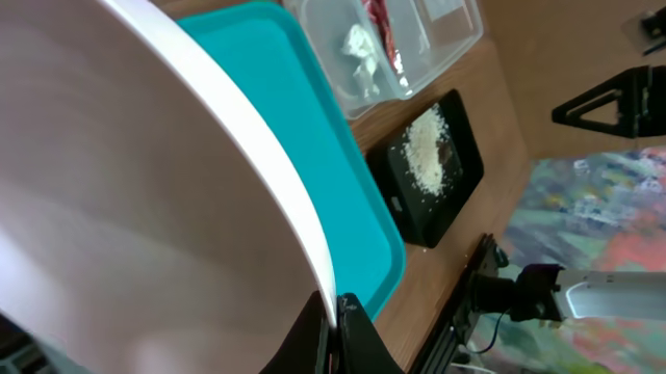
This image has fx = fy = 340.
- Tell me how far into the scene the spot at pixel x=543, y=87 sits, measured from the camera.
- The spot at pixel x=543, y=87 lies at roughly 90.3 centimeters from the camera.
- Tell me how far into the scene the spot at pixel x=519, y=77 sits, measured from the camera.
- From the look of it, the spot at pixel x=519, y=77 is 92.4 centimeters from the camera.
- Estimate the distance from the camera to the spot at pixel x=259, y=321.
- From where the picture was taken, the spot at pixel x=259, y=321 is about 13.9 centimeters away.
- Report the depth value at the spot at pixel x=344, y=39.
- Seen from the camera, the spot at pixel x=344, y=39 lies at a depth of 46.2 centimeters.
